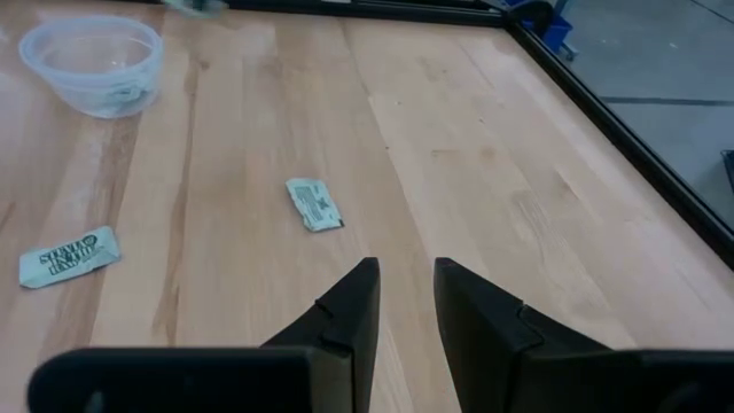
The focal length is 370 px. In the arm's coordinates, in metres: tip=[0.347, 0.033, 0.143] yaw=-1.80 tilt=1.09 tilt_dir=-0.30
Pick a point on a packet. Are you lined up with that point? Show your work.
Packet: pixel (314, 205)
Where the gripper would land if lowered straight down: (351, 407)
Gap right in the image ≈ -0.037 m
Gap up in the image ≈ 0.154 m
Image right, in the arm's axes = (cos(yaw), sin(yaw)) = (cos(-1.80), sin(-1.80)) = (-0.227, -0.974)
Image up, in the arm's axes = (-sin(yaw), cos(yaw)) = (0.974, -0.227)
Move = gap right × image right + gap up × image up = -0.037 × (-0.227, -0.974) + 0.154 × (0.974, -0.227) = (0.158, 0.001) m
Goal = tip + move = (0.347, 0.033) + (0.158, 0.001) = (0.505, 0.034) m
Distance to move = √(0.158² + 0.001²) = 0.158 m
Lined up (within 0.02 m)? 0.158 ≥ 0.02, so no
